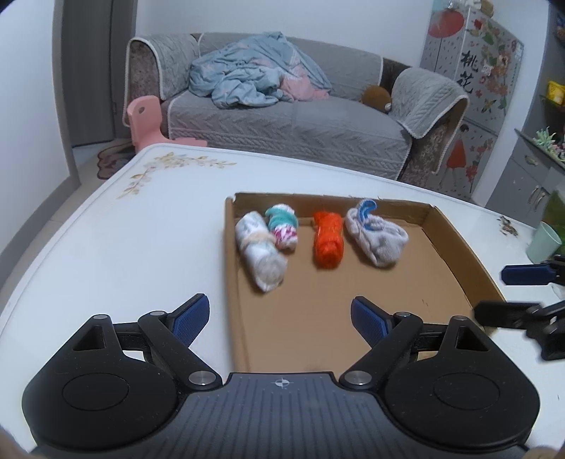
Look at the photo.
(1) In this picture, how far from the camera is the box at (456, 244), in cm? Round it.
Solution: 33 cm.
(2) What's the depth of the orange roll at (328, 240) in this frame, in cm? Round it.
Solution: 30 cm.
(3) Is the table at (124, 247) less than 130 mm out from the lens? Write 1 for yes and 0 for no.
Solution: 0
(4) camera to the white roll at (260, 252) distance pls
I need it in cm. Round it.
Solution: 27 cm.
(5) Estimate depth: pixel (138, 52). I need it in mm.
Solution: 854 mm.
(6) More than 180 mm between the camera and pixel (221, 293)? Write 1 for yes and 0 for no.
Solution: 1
